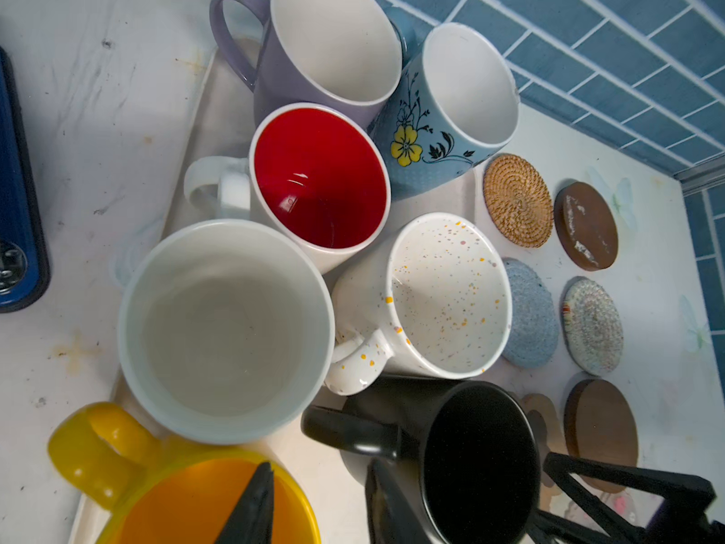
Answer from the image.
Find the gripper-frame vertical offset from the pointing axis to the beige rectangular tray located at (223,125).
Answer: Move 93 mm up.
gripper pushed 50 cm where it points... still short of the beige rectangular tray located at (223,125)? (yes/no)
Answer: no
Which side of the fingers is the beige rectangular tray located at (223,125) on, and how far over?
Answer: I'd say 73 mm left.
